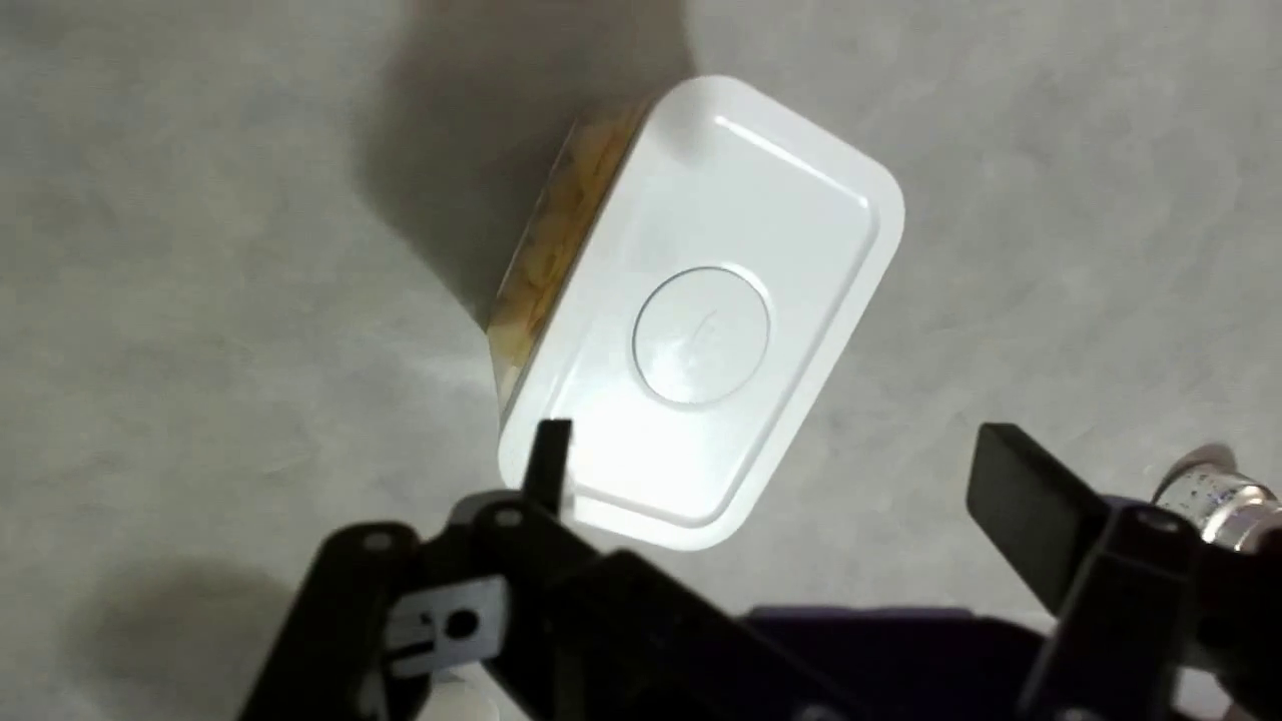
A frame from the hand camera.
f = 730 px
How far into the scene is the lid seen at 741,246, counting from the camera?
About 25 cm.
Please tell me how long the lid seen at 741,246 is.
It comes to about 16 cm.
